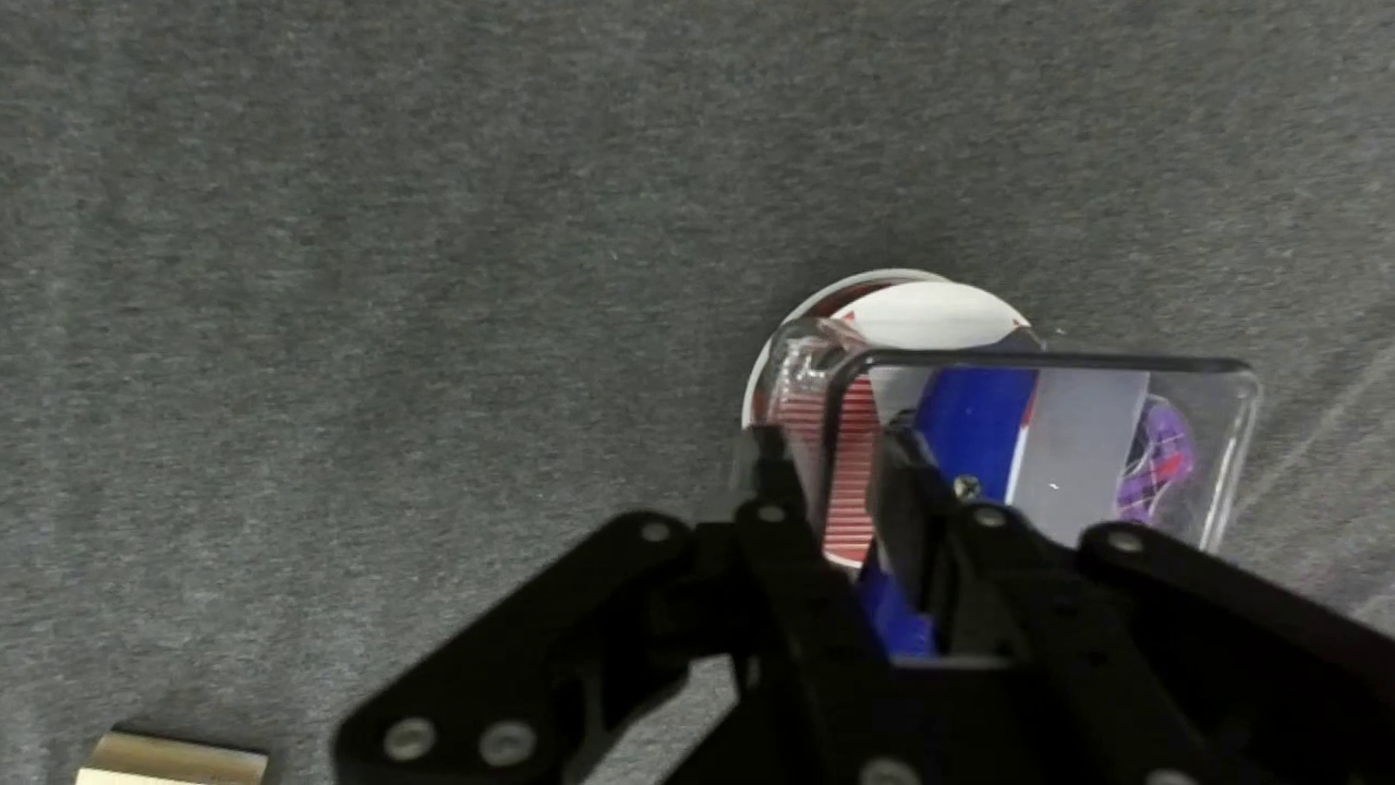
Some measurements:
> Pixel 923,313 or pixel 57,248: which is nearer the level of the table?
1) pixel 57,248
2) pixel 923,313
1
